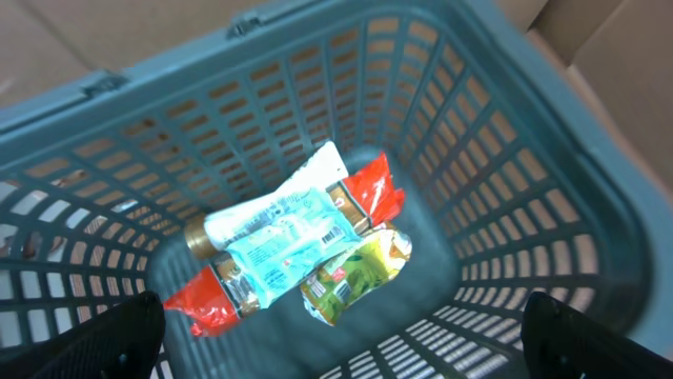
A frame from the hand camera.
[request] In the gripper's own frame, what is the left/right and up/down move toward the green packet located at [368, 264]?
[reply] 35 millimetres to the right, 173 millimetres down.
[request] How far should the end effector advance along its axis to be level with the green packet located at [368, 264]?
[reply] 240 millimetres.
